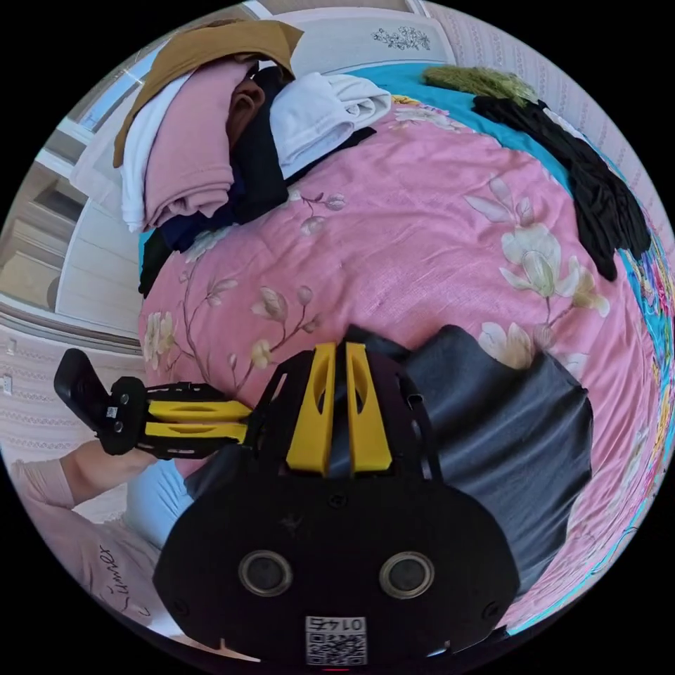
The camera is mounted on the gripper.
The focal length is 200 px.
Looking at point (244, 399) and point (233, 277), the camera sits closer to point (244, 399).
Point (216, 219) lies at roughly 0.194 meters from the camera.
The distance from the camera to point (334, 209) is 0.189 meters.
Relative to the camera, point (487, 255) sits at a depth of 0.140 meters.
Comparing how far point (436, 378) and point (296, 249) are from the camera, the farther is point (296, 249).
